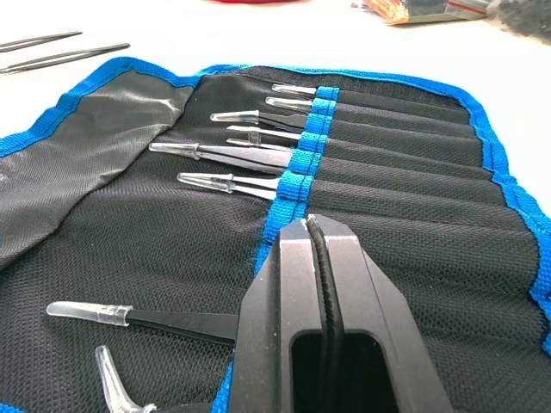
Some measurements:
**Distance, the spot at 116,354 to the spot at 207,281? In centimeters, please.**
3.9 centimeters.

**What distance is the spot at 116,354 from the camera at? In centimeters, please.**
9.1 centimeters.

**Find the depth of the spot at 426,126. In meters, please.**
0.180 meters.

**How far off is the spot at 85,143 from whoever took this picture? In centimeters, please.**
16.3 centimeters.

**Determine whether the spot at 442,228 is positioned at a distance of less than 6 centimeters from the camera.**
No.

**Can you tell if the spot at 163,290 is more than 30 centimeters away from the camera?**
No.

